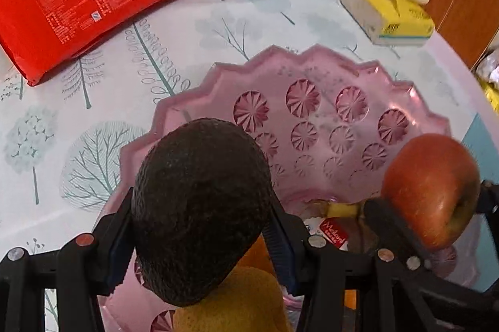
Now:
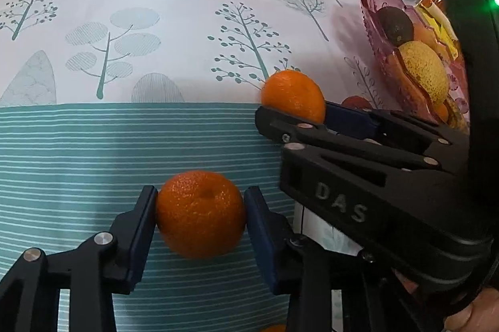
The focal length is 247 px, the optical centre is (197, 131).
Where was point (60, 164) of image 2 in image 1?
out of view
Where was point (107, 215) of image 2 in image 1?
out of view
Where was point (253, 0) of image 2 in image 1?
[45, 223]
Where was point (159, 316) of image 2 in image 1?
out of view
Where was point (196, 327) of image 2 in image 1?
out of view
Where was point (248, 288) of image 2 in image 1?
out of view
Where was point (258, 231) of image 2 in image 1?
on the gripper
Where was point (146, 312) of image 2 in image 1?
out of view
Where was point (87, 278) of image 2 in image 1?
on the gripper
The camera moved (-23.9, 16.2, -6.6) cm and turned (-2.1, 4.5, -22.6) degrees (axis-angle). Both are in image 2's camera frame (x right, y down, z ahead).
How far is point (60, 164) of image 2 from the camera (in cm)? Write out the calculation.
In image 1: out of view, so can't triangulate
Depth by eye ≈ 13.3 cm
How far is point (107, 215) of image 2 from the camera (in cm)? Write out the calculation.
In image 1: out of view, so can't triangulate
Depth by eye ≈ 12.6 cm
